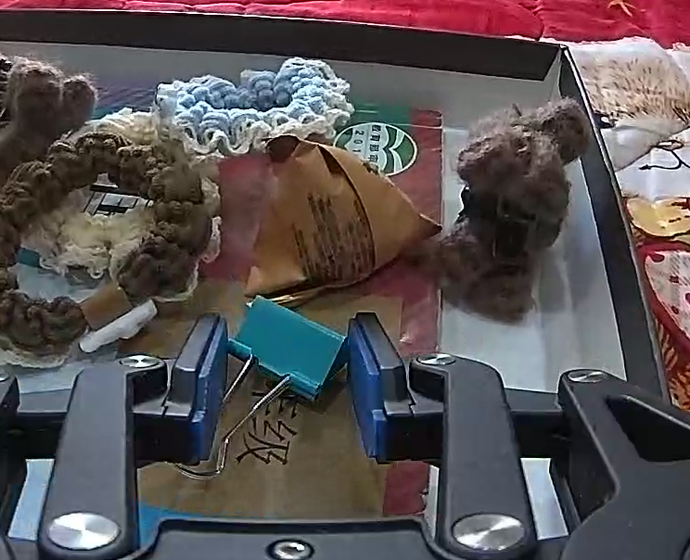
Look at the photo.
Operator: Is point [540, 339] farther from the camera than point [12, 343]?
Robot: Yes
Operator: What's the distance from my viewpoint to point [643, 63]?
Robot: Looks like 29.5 cm.
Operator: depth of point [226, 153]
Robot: That's 19.2 cm.
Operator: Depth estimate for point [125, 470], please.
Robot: About 6.9 cm.
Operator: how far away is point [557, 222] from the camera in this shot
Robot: Approximately 18.8 cm.
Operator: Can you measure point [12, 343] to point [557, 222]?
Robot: 15.1 cm or so.
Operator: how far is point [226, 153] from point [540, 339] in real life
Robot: 10.4 cm or so.
